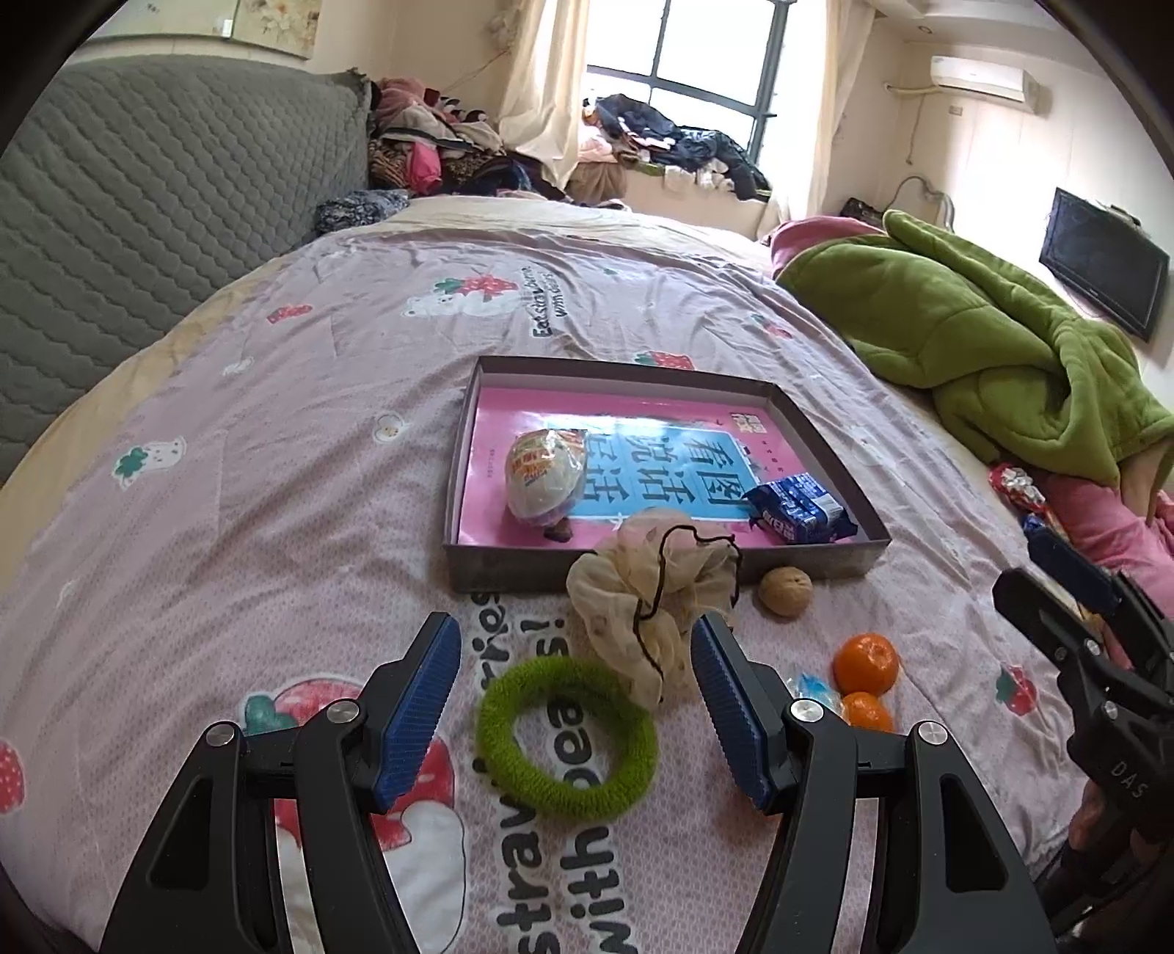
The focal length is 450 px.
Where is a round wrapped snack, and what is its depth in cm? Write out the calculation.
Pixel: (548, 475)
Opposite edges: (545, 428), (545, 526)
Apparent span = 526 - 428 = 98 px
Real span ≈ 5.8 cm
Depth = focal length * real span / apparent span = 450 * 5.8 / 98 = 26.6 cm
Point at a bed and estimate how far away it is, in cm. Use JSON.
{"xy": [257, 456], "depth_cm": 28.1}
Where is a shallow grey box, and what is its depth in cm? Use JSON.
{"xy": [513, 568], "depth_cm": 23.3}
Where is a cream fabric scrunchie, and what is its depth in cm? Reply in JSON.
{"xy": [638, 587], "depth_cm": 18.9}
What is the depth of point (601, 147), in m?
2.011
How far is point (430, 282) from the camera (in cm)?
56.3
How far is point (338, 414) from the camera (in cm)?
33.0
